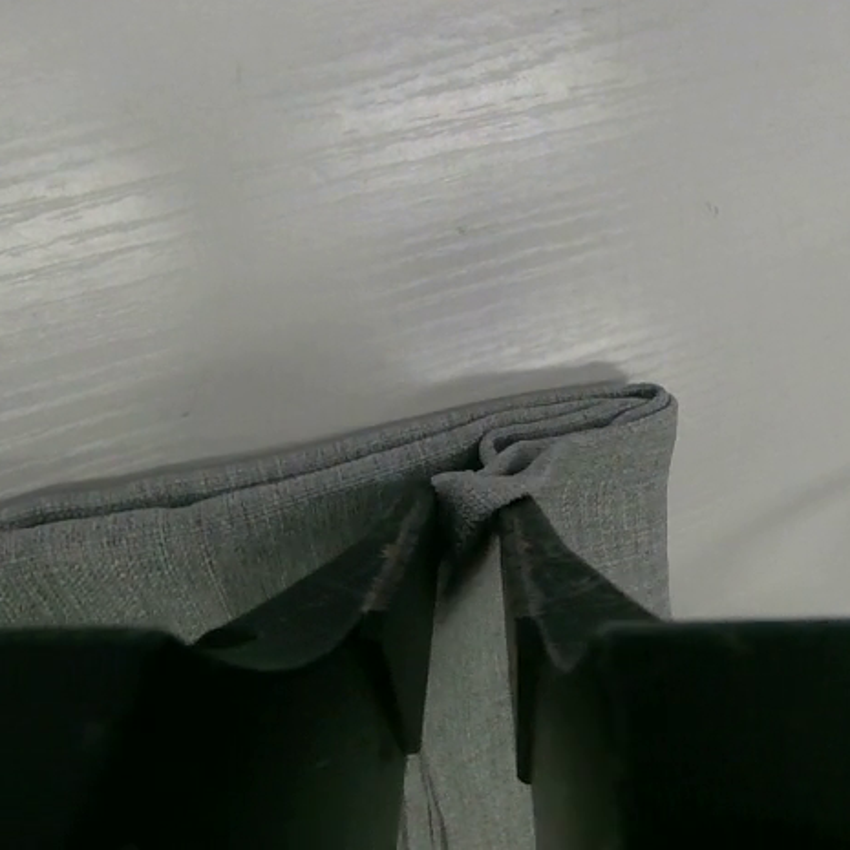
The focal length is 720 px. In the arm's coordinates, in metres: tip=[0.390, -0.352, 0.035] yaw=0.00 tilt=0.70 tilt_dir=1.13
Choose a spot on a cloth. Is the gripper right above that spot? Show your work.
Cloth: at (181, 549)
Spot straight below the gripper: (468, 499)
Gap right in the image ≈ -0.058 m
Gap up in the image ≈ -0.008 m
Image right, in the arm's axes = (cos(yaw), sin(yaw)) = (cos(0.00), sin(0.00)) = (1.000, 0.000)
Image up, in the arm's axes = (-sin(yaw), cos(yaw)) = (0.000, 1.000)
Move = gap right · image right + gap up · image up = -0.058 · (1.000, 0.000) + (-0.008) · (0.000, 1.000) = (-0.058, -0.008) m
Goal = tip + move = (0.390, -0.352) + (-0.058, -0.008) = (0.332, -0.360) m
Length of the move = √((-0.058)² + (-0.008)²) = 0.059 m
Lined up (within 0.02 m)? 0.059 ≥ 0.02, so no
